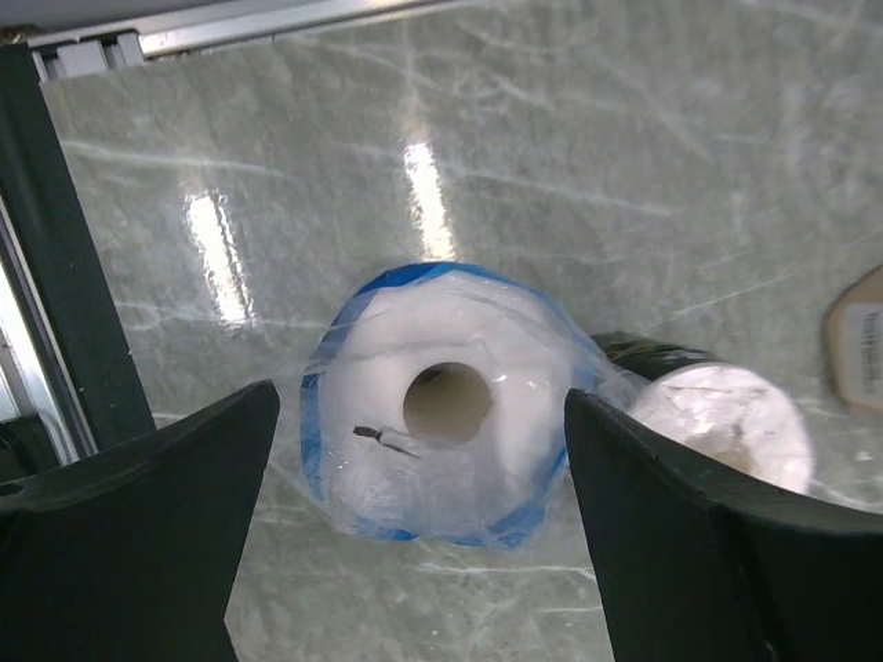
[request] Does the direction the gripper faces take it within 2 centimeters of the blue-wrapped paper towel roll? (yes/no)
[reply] No.
